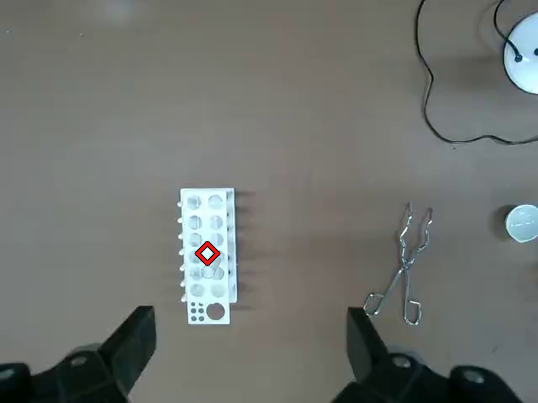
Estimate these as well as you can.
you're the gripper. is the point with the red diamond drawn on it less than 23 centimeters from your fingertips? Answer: no
